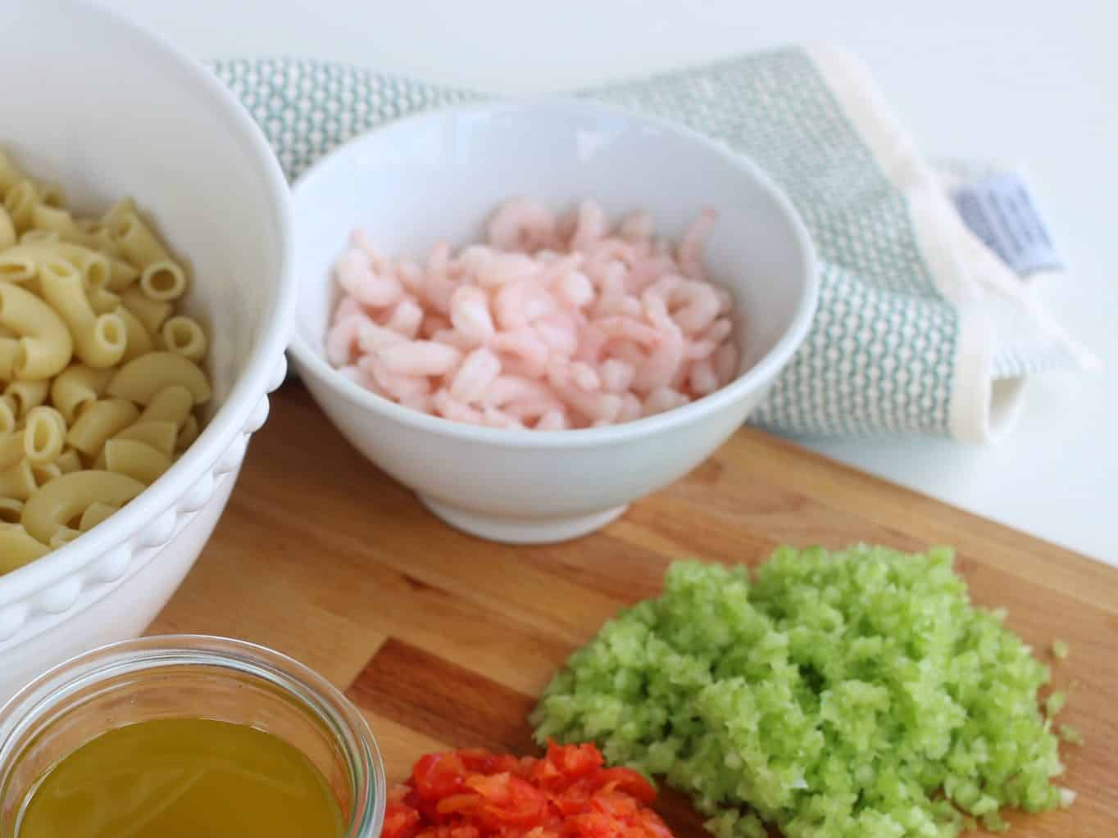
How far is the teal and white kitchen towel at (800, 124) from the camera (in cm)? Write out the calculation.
Edges: (233, 62), (975, 441)
Real size: about 26.7 cm
Size in the image = sqrt((975 - 233)^2 + (441 - 62)^2) = 833 px
Focal length: about 2400 px
Depth = focal length * real size / size in the image = 2400 * 26.7 / 833 = 76.9 cm
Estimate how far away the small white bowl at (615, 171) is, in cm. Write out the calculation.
Edges: (292, 320), (812, 320)
Real size: about 15.5 cm
Size in the image = 812 - 292 = 520 px
Depth = focal length * real size / size in the image = 2400 * 15.5 / 520 = 71.5 cm
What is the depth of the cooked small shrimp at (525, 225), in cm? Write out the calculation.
Edges: (485, 226), (556, 226)
Real size: about 2.2 cm
Size in the image = 556 - 485 = 71 px
Depth = focal length * real size / size in the image = 2400 * 2.2 / 71 = 74.4 cm
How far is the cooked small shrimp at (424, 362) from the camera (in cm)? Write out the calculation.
Edges: (377, 359), (462, 359)
Real size: about 2.4 cm
Size in the image = 462 - 377 = 85 px
Depth = focal length * real size / size in the image = 2400 * 2.4 / 85 = 67.8 cm
